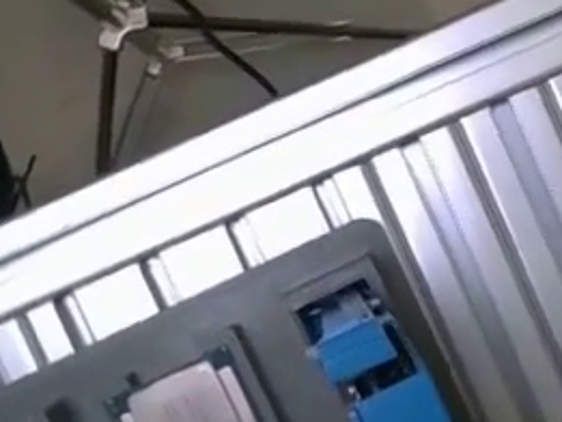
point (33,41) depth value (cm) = 121.5
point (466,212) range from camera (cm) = 35.5
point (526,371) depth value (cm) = 35.0
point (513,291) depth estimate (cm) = 35.2
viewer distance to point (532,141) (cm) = 35.4
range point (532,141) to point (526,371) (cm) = 9.7
